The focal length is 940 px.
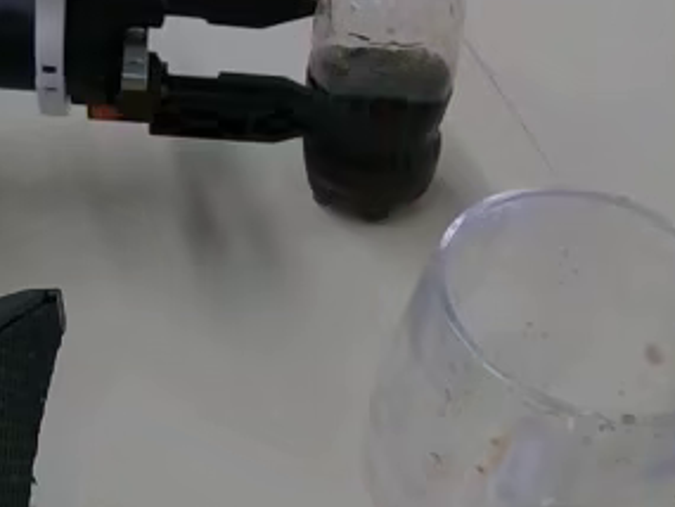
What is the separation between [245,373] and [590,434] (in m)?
0.23

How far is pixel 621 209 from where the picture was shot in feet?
0.64

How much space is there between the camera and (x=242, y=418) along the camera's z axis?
0.37 m

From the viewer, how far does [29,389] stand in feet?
0.30

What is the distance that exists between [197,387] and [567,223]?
0.21 meters

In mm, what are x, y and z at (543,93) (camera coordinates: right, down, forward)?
(116, -91, 542)

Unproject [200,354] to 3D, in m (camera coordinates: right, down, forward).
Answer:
(-0.057, 0.041, 0.386)

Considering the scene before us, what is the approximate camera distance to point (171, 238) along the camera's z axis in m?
0.43

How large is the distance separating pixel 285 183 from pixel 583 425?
1.018 ft

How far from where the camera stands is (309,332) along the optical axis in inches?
15.77

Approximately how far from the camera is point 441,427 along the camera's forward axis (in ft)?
0.64

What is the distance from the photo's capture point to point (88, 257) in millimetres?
417

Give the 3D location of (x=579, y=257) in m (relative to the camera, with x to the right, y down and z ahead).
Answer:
(0.049, 0.001, 0.198)

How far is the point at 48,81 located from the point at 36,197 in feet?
0.30

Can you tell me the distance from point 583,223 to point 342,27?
0.716 ft

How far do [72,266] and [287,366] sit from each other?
0.354 ft

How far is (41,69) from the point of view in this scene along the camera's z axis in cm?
36.2

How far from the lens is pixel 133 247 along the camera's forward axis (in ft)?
1.39
